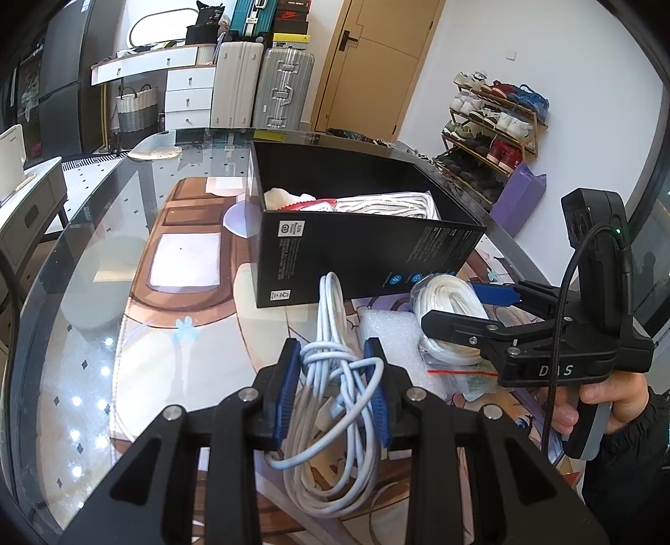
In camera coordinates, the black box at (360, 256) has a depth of 16.3 cm.
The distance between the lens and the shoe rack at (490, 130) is 116.7 cm.
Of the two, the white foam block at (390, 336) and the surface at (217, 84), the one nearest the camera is the white foam block at (390, 336).
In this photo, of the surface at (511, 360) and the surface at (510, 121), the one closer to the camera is the surface at (511, 360).
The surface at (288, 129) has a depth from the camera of 162.2 cm.
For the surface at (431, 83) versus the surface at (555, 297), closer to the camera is the surface at (555, 297).
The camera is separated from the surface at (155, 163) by 29.3 cm.
